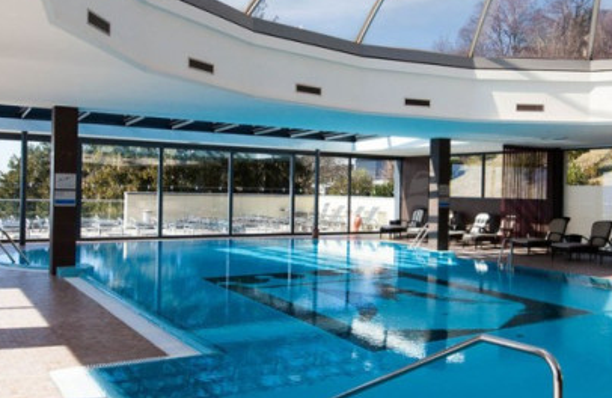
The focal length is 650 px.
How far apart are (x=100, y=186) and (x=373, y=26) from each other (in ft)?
36.2

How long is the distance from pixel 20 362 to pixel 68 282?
208 inches

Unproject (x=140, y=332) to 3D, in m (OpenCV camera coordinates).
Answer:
(-1.89, 1.55, 8.09)

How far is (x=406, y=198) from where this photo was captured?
79.8 feet

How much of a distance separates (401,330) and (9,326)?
476cm

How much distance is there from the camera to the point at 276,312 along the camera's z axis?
988cm

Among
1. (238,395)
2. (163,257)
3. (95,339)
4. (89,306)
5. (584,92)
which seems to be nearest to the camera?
(238,395)

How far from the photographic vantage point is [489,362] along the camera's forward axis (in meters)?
7.40

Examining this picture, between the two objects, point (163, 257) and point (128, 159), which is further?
point (128, 159)

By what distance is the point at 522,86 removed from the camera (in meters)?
12.8

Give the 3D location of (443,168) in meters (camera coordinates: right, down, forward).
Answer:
(3.69, -0.83, 16.91)

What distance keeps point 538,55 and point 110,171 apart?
42.6 ft

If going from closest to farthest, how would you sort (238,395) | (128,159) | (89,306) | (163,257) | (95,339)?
(238,395) < (95,339) < (89,306) < (163,257) < (128,159)

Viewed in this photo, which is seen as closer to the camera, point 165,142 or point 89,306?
point 89,306

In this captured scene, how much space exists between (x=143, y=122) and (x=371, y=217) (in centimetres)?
943

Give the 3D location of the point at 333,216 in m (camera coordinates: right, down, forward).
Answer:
(1.08, 0.60, 23.66)

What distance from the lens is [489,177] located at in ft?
71.0

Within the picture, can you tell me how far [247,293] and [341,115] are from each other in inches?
169

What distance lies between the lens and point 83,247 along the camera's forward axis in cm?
1820

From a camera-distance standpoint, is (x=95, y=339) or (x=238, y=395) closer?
(x=238, y=395)

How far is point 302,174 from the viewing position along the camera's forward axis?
22878mm

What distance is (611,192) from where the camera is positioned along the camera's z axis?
671 inches

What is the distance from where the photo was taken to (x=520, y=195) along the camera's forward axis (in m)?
19.4
